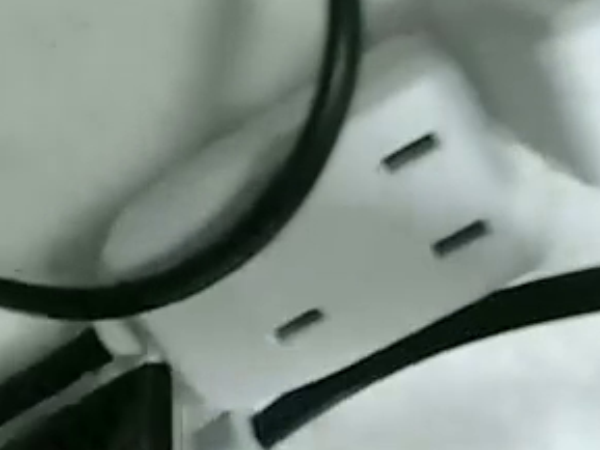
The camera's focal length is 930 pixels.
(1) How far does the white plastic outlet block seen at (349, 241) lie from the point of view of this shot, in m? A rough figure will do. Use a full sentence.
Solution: Seen from the camera, the white plastic outlet block seen at (349, 241) lies at a depth of 0.11 m.
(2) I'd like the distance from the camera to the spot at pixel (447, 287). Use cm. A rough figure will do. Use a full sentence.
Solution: From the viewpoint of this photo, the spot at pixel (447, 287) is 12 cm away.
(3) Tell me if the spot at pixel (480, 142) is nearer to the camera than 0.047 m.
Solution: Nope
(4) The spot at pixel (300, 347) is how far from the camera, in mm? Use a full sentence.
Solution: The depth of the spot at pixel (300, 347) is 118 mm.
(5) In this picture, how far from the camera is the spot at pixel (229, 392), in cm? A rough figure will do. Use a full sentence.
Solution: The depth of the spot at pixel (229, 392) is 12 cm.
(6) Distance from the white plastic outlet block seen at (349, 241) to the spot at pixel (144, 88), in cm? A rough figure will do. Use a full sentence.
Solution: The real-world distance between the spot at pixel (144, 88) and the white plastic outlet block seen at (349, 241) is approximately 4 cm.
